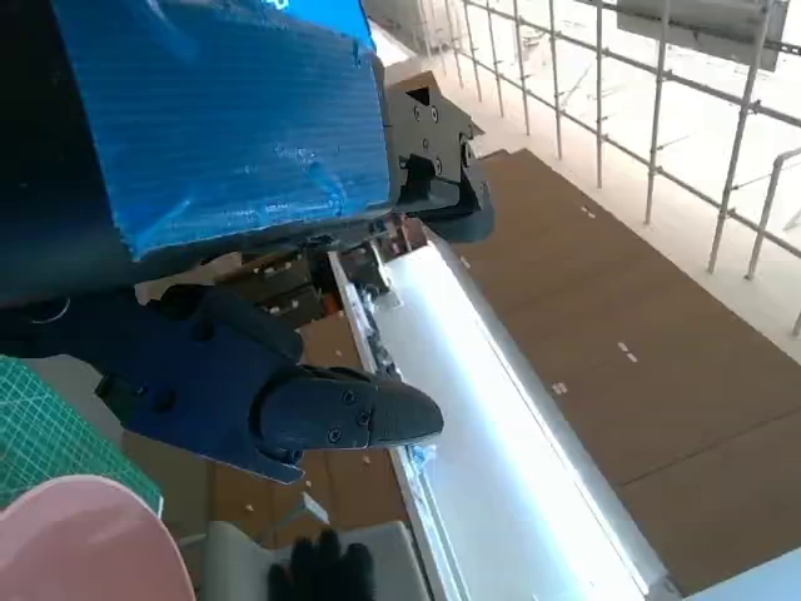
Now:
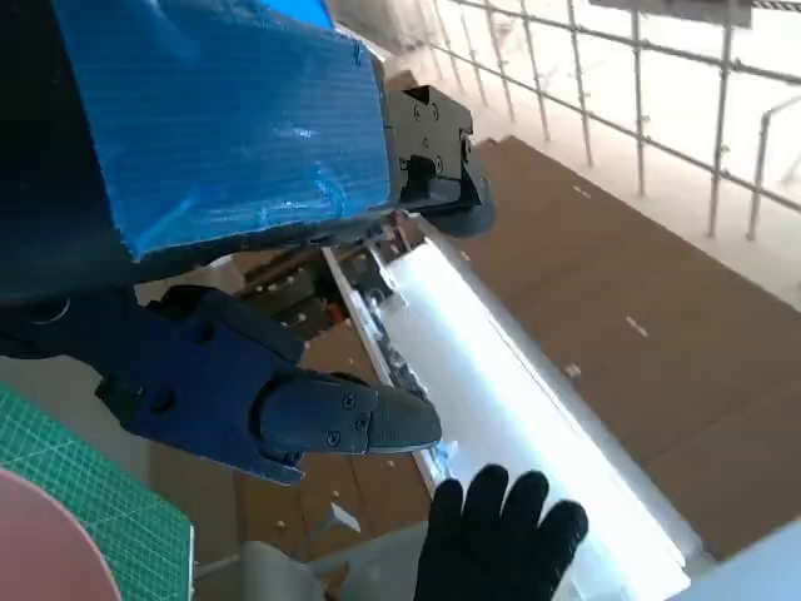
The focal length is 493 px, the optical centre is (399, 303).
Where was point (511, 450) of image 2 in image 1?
[488, 456]
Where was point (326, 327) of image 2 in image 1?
[318, 317]
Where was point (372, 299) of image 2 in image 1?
[367, 294]
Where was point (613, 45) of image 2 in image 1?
[637, 72]
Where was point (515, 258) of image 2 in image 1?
[514, 270]
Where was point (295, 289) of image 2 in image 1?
[292, 275]
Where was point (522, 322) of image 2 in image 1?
[514, 334]
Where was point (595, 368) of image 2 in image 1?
[580, 389]
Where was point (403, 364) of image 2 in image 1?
[390, 363]
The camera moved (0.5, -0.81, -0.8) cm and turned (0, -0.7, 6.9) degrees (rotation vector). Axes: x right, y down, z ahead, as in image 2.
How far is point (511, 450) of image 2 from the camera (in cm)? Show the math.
Match in image 1: (488, 456)
Lens distortion: small
With the camera's turn undone = (488, 456) rotated by (0, 0.7, -6.9) degrees = (512, 444)
Parallax in y = 444 - 450 = -6 px, too small to triangulate
Depth by eye ≈ 228.4 cm
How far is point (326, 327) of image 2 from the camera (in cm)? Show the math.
Match in image 1: (318, 317)
Lens distortion: small
With the camera's turn undone = (318, 317) rotated by (0, 0.7, -6.9) degrees = (326, 326)
Parallax in y = 326 - 327 = -1 px, too small to triangulate
Depth by eye ≈ 286.5 cm
